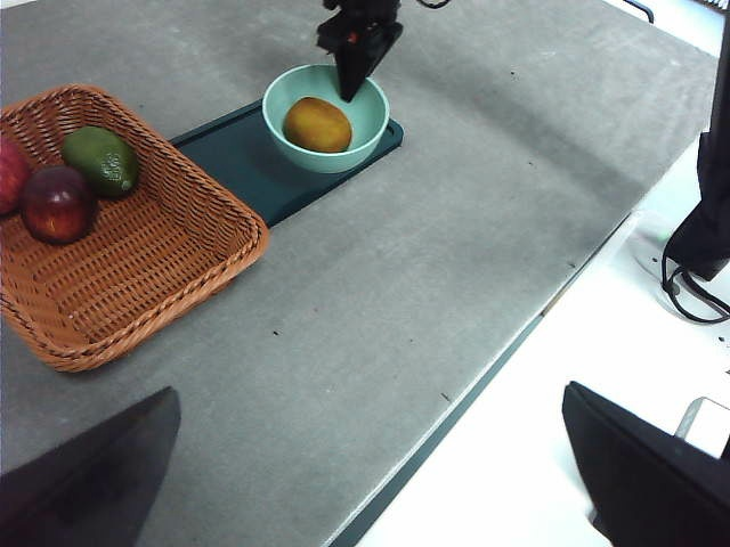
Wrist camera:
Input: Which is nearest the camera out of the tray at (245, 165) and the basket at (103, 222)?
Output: basket
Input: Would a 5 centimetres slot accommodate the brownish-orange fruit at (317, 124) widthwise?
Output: No.
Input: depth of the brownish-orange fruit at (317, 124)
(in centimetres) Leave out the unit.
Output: 54.8
